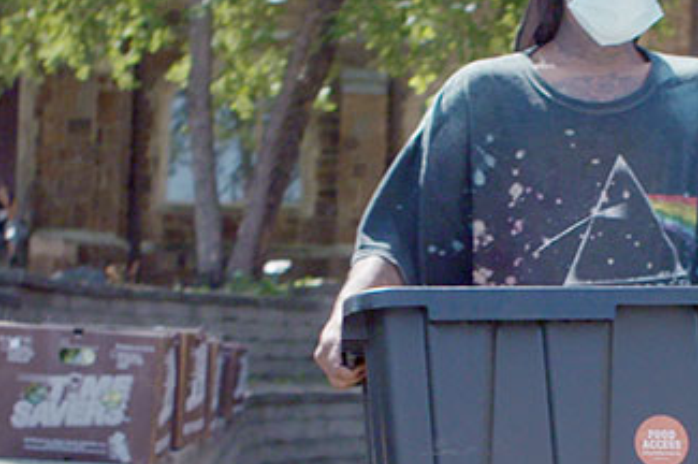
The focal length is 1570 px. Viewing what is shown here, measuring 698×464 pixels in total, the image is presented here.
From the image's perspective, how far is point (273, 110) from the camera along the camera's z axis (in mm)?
17423

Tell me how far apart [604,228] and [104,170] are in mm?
23904

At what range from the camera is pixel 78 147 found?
1024 inches

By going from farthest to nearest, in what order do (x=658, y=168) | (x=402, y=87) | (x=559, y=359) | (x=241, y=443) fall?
(x=402, y=87) → (x=241, y=443) → (x=658, y=168) → (x=559, y=359)

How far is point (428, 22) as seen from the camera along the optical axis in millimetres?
16608

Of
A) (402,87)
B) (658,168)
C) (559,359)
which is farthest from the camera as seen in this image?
(402,87)

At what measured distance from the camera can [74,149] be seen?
1024 inches

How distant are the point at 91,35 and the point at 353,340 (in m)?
15.8

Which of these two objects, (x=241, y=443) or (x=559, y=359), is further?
(x=241, y=443)

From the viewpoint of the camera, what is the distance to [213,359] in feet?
23.3

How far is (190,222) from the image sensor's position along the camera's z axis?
26719 millimetres

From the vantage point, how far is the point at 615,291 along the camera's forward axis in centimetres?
227

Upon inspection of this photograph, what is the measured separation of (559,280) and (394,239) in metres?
0.34

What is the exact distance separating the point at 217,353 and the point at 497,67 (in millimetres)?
4641

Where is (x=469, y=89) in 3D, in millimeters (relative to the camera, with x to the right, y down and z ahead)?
(216, -256, 2845)

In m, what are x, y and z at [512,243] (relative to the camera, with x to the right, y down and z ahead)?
(0.29, 0.02, 2.78)

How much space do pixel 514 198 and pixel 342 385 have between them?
0.47m

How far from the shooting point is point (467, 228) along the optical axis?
285 centimetres

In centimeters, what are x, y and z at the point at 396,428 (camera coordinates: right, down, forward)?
(7, 28, 226)

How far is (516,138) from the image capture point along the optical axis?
9.15ft

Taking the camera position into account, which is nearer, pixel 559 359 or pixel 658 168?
pixel 559 359

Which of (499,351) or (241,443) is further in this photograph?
(241,443)

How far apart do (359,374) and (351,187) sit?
24164 mm
